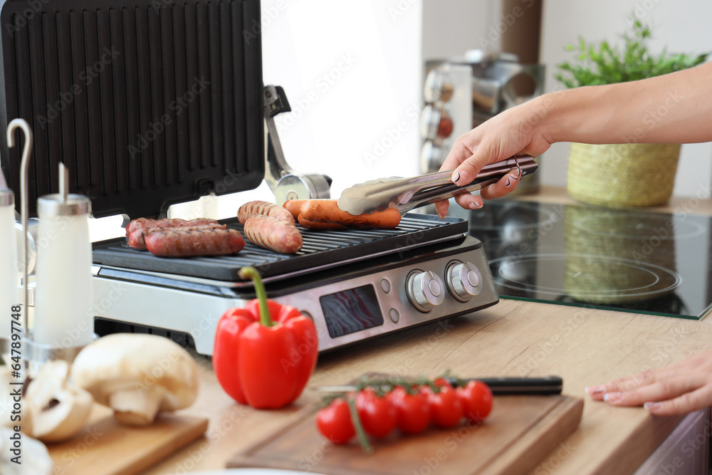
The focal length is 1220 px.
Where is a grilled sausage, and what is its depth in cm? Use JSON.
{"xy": [346, 218], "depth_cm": 114.7}
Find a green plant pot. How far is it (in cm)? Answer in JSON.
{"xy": [622, 173], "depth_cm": 181.5}
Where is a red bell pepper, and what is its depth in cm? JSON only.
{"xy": [264, 350], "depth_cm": 94.1}
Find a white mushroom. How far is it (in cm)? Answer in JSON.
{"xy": [137, 376], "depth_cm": 89.1}
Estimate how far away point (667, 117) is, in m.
1.27
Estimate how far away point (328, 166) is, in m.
2.01
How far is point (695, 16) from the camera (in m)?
2.14
